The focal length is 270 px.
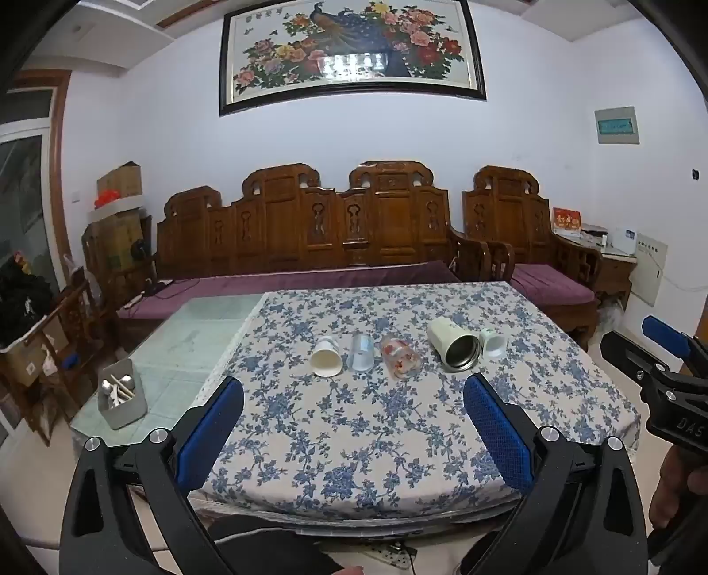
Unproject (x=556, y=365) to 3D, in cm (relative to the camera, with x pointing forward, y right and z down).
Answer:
(52.1, 50.2, 15.9)

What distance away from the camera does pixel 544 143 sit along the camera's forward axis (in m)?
1.369

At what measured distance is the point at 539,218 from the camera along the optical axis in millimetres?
1518

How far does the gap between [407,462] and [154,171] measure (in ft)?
7.868

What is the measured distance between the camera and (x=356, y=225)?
1622 mm

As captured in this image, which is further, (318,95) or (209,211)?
(209,211)

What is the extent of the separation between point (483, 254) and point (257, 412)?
103.7cm

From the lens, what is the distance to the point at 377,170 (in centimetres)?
153.6

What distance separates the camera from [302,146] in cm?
151.0

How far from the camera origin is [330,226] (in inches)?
64.22

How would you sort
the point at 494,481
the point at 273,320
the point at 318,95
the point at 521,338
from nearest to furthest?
the point at 494,481, the point at 521,338, the point at 273,320, the point at 318,95

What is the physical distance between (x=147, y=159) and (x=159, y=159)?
0.509 ft

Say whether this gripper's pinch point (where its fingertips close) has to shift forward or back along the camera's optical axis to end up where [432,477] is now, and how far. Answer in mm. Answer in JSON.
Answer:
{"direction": "forward", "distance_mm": 204}

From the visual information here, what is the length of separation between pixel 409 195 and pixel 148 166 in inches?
79.98

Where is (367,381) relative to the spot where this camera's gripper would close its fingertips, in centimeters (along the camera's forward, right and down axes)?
(43.0, 3.1, 13.6)

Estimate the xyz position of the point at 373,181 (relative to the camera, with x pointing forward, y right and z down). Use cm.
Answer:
(156.1, 12.5, -73.5)

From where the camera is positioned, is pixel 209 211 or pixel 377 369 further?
pixel 209 211

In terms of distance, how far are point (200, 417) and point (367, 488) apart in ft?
1.141

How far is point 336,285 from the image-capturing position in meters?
1.403

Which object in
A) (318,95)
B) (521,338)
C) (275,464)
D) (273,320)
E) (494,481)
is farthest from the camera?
(318,95)

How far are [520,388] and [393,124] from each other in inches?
63.36

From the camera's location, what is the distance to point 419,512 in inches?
12.48

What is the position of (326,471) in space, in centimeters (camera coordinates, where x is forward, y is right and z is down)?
(36.2, -4.1, 26.5)

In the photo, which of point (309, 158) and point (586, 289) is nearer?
point (586, 289)

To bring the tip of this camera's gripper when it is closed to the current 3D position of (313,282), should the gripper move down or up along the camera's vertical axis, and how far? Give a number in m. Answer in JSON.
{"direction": "up", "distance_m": 0.130}

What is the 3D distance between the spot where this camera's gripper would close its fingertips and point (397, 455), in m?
0.339

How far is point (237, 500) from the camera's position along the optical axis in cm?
31.8
